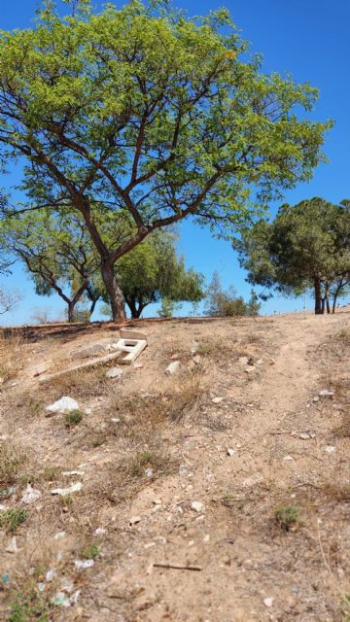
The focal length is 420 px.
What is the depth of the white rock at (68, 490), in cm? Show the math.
Endpoints: (51, 494), (82, 485)
Real size ~ 37.9 cm
Size in pixels = sqrt((82 - 51)**2 + (494 - 485)**2) = 32 px
Depth = focal length * real size / size in pixels = 420 * 37.9 / 32 = 497.4 cm
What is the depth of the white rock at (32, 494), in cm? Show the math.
Endpoints: (35, 488), (25, 504)
Real size ~ 21.3 cm
Size in pixels = sqrt((35 - 25)**2 + (504 - 488)**2) = 19 px
Depth = focal length * real size / size in pixels = 420 * 21.3 / 19 = 470.8 cm
